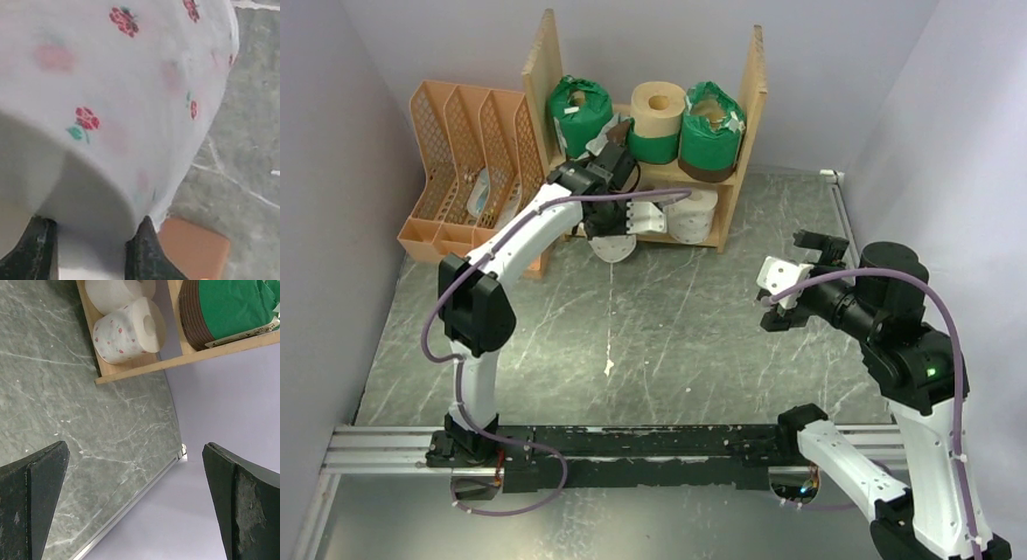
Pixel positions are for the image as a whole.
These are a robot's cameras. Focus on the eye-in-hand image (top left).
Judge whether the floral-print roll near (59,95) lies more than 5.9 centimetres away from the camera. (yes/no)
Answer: Yes.
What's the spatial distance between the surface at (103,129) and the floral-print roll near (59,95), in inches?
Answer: 0.5 inches.
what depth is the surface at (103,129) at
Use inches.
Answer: 4.6 inches.
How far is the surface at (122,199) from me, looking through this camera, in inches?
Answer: 4.6 inches.
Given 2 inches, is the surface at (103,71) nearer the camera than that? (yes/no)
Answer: No.
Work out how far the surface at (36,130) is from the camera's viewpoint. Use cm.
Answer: 10.6 centimetres.
